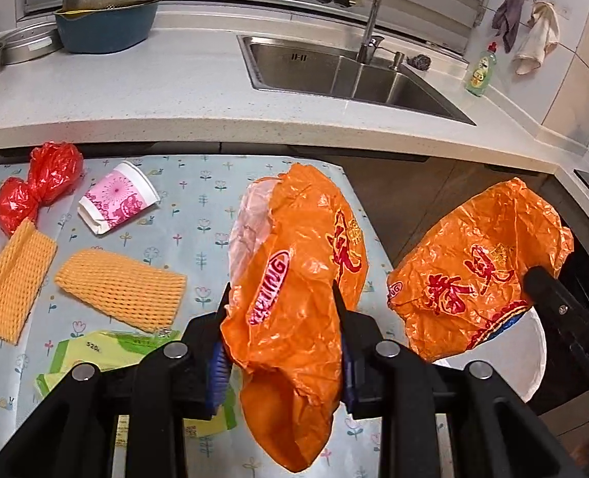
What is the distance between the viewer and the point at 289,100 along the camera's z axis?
50.1 centimetres

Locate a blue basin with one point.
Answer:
[105,23]

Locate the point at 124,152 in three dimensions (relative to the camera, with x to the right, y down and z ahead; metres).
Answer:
(-0.262, -0.128, 0.422)

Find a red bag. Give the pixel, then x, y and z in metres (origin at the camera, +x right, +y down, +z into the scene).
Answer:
(38, 187), at (-0.325, -0.057, 0.302)

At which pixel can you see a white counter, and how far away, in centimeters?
[177, 95], 44.7 centimeters

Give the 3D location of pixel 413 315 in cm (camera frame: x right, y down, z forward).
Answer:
(7.7, 5.1, 19.1)

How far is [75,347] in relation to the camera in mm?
194

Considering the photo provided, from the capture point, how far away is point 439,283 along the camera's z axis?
18.6cm

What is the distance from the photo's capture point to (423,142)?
544mm

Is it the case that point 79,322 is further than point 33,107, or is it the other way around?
point 33,107

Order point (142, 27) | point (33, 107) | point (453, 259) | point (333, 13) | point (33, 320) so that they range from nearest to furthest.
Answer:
point (453, 259)
point (33, 320)
point (33, 107)
point (142, 27)
point (333, 13)

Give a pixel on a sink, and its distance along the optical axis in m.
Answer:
(346,74), 0.881 m

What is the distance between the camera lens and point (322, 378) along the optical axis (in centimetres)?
8.1

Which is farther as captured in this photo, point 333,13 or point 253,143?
point 333,13

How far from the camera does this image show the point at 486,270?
0.175 m

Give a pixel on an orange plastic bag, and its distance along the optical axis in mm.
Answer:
(300, 285), 93 mm

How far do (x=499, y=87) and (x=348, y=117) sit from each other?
88.2 centimetres

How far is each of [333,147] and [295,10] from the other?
0.648 m

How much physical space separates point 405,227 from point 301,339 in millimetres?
747

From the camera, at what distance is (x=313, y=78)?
0.880 m

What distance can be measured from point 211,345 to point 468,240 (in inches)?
7.04

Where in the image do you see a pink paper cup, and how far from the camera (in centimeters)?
[118, 202], 32.6 centimeters

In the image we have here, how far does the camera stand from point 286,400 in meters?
0.082
